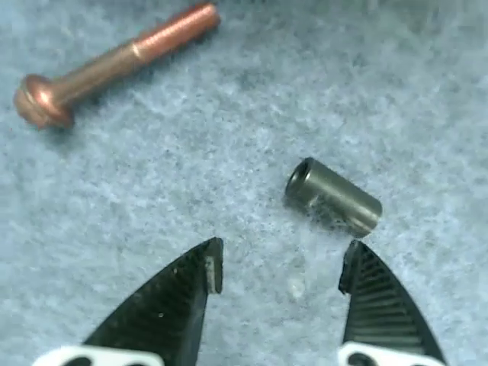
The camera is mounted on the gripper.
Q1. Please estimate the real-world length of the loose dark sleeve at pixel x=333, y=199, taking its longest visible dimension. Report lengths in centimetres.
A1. 3.8

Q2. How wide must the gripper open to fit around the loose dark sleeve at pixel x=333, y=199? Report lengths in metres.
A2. 0.018

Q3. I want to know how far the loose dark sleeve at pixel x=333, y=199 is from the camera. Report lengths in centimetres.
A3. 13.0

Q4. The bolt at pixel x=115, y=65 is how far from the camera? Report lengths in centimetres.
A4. 11.5

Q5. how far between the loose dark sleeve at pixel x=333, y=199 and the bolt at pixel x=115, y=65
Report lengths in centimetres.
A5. 9.0

